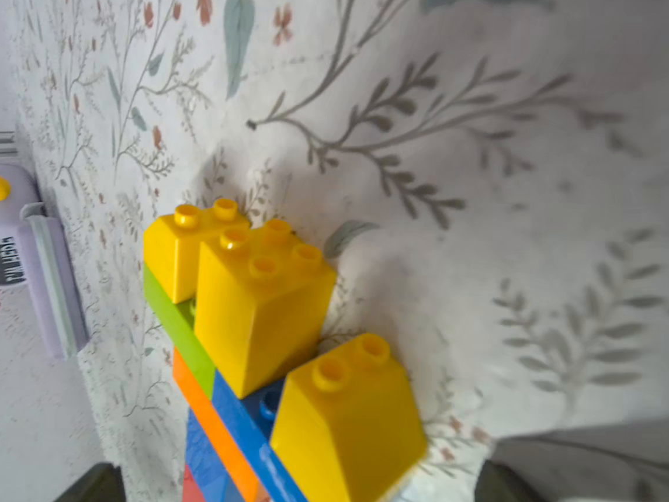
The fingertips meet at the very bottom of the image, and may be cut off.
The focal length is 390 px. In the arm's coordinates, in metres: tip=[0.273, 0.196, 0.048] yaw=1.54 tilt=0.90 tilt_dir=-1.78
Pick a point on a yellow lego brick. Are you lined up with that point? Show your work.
Yellow lego brick: pixel (346, 438)
Going straight down, the gripper lands at: (321, 477)
Error right in the picture ≈ 0.004 m
Error up in the picture ≈ 0.011 m
Picture right, in the arm's axes = (cos(yaw), sin(yaw)) = (cos(1.54), sin(1.54)) = (0.031, 1.000)
Picture up, in the arm's axes = (-sin(yaw), cos(yaw)) = (-1.000, 0.031)
Move = error right · picture right + error up · picture up = 0.004 · (0.031, 1.000) + 0.011 · (-1.000, 0.031) = (-0.011, 0.004) m
Target = tip + move = (0.273, 0.196) + (-0.011, 0.004) = (0.262, 0.200) m
Length of the move = √((-0.011)² + 0.004²) = 0.012 m
Lined up (within 0.02 m)? 0.012 < 0.02, so yes
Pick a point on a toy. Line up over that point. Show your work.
Toy: pixel (174, 235)
Going straight down, the gripper lands at: (321, 477)
Error right in the picture ≈ -0.077 m
Error up in the picture ≈ 0.044 m
Picture right, in the arm's axes = (cos(yaw), sin(yaw)) = (cos(1.54), sin(1.54)) = (0.031, 1.000)
Picture up, in the arm's axes = (-sin(yaw), cos(yaw)) = (-1.000, 0.031)
Move = error right · picture right + error up · picture up = -0.077 · (0.031, 1.000) + 0.044 · (-1.000, 0.031) = (-0.046, -0.076) m
Target = tip + move = (0.273, 0.196) + (-0.046, -0.076) = (0.227, 0.120) m
Length of the move = √((-0.046)² + (-0.076)²) = 0.089 m
Lined up before the move (within 0.02 m)? 0.089 ≥ 0.02, so no
